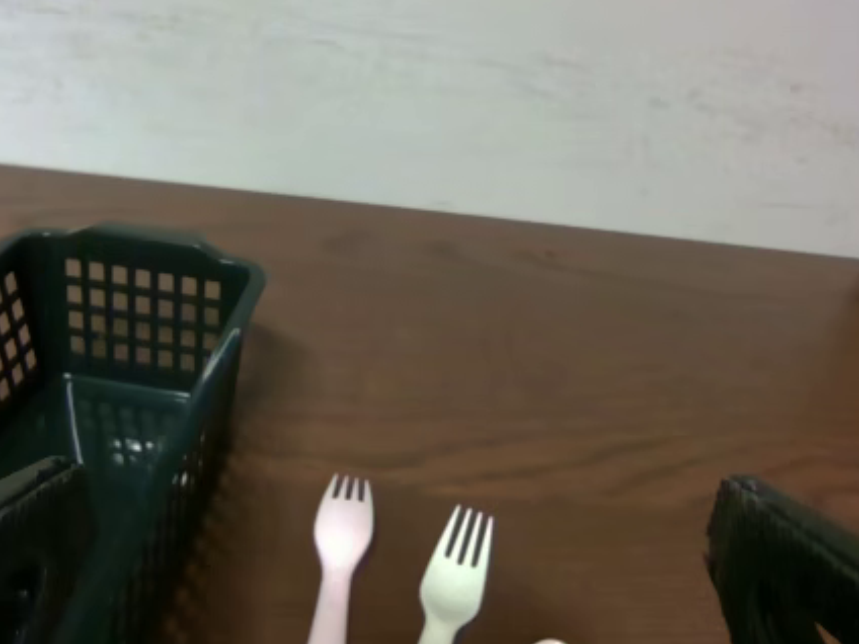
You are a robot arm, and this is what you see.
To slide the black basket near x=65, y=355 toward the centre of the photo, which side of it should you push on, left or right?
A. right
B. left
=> B.
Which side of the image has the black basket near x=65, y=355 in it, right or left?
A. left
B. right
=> A.
